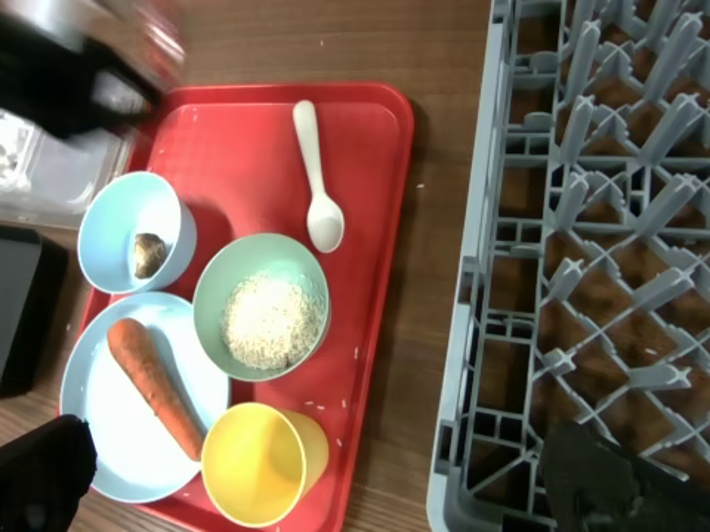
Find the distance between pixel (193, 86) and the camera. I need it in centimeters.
51.3
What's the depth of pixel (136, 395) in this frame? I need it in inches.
17.0
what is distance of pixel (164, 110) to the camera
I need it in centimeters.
50.7
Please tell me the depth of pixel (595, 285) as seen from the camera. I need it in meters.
0.354
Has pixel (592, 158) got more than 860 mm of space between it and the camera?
Nope
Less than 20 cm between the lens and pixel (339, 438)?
Nope
